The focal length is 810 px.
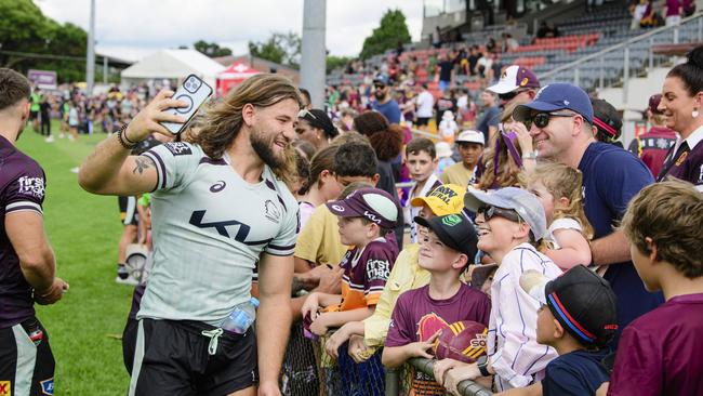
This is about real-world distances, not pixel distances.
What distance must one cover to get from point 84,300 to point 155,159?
720 cm

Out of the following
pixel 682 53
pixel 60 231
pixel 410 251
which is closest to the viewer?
pixel 410 251

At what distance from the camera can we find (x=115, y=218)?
17562 mm

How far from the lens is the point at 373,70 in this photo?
43.2m

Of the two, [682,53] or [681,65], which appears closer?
[681,65]

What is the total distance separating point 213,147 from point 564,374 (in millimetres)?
1823

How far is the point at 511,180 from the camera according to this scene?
514cm

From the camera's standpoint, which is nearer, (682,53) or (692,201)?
(692,201)

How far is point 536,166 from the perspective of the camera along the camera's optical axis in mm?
4242

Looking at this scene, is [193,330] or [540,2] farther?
[540,2]

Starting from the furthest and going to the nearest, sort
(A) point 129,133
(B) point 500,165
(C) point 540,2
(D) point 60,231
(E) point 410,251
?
(C) point 540,2, (D) point 60,231, (B) point 500,165, (E) point 410,251, (A) point 129,133

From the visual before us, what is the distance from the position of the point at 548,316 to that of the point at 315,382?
94.6 inches

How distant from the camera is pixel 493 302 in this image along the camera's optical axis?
342cm

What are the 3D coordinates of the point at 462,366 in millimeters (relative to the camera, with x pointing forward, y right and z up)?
(3477, 475, -720)

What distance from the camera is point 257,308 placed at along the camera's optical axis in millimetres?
3961

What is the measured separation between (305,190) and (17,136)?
237 cm

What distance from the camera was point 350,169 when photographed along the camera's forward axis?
18.5 feet

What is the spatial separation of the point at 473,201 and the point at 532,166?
73 cm

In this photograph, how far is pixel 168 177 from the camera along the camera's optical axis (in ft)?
11.1

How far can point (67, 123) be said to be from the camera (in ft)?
140

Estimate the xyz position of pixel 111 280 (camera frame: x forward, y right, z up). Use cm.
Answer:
(1123, -331, -114)

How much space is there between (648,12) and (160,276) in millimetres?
26186

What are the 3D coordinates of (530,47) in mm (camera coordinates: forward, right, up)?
(33594, 7404, 6241)
